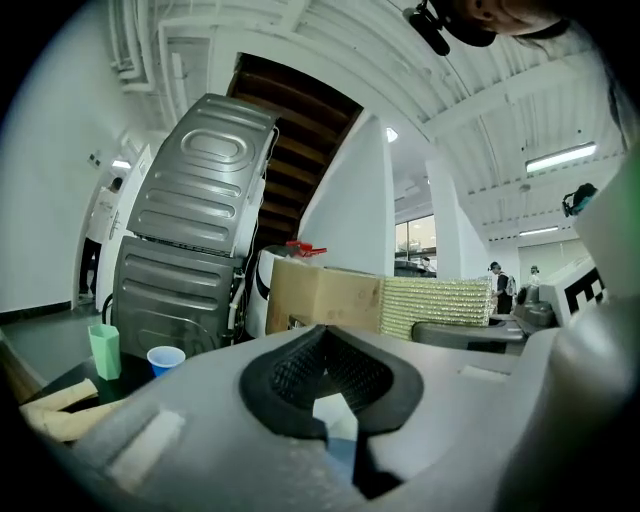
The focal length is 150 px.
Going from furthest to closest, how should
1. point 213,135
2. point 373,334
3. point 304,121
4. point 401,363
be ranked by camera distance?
1. point 304,121
2. point 213,135
3. point 373,334
4. point 401,363

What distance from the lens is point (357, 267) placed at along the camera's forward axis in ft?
3.526

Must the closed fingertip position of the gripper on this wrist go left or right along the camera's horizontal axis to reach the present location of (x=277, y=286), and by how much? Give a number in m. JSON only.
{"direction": "left", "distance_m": 0.211}

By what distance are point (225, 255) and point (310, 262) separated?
36.2 centimetres

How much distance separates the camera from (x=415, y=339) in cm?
11.8

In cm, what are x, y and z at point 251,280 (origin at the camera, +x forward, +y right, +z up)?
(140.1, -70.5, -28.8)

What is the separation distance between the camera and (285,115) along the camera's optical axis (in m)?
1.128

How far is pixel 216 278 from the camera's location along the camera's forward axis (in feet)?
1.608

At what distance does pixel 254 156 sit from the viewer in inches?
23.33

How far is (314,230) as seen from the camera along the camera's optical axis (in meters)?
1.903

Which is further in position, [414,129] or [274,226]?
[274,226]

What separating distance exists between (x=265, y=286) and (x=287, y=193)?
1198mm

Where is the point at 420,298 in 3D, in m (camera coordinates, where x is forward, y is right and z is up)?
(0.136, 0.100, -0.048)

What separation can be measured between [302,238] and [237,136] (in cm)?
171.3

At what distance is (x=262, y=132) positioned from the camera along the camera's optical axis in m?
0.614

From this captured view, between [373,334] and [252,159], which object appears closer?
[373,334]

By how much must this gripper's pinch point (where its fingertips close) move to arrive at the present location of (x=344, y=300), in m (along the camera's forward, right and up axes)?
(0.329, 0.058, -0.094)

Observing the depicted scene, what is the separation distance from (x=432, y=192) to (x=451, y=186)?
0.222 meters

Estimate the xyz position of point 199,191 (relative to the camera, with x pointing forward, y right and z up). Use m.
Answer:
(0.472, -0.482, 0.235)

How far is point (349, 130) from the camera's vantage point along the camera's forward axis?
1297 millimetres

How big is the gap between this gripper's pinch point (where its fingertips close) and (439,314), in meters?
0.104

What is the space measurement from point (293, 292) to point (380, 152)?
1250 millimetres

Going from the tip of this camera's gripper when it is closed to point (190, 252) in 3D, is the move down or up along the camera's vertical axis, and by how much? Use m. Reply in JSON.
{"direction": "up", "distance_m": 0.049}

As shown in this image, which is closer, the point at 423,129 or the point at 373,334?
the point at 373,334

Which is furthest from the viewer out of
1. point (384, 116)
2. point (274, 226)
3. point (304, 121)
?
point (274, 226)

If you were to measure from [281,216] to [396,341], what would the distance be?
2.156 meters

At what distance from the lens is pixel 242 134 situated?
1.846 ft
